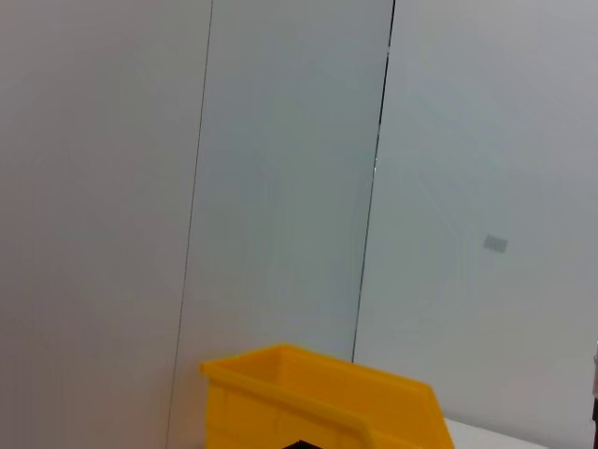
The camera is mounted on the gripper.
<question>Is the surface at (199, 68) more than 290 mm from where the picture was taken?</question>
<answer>Yes.</answer>
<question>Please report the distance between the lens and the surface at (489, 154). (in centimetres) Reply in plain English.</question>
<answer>The surface at (489, 154) sits 82.7 cm from the camera.</answer>
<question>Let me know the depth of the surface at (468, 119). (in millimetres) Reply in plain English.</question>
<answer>Measured from the camera, the surface at (468, 119) is 843 mm away.</answer>
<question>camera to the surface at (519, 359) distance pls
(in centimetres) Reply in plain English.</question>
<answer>The surface at (519, 359) appears at a camera distance of 79.9 cm.</answer>
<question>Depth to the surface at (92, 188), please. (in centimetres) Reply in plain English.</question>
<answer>The range from the camera to the surface at (92, 188) is 48.4 cm.</answer>
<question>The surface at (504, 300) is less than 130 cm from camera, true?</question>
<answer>Yes.</answer>
